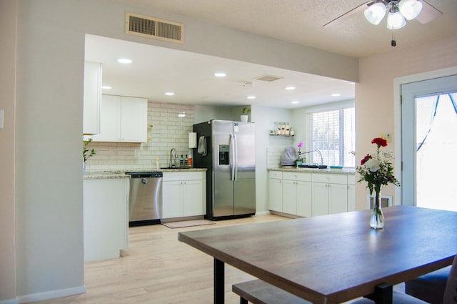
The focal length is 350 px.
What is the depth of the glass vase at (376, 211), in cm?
195.5
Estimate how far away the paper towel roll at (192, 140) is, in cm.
658.6
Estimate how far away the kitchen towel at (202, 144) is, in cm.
633.6
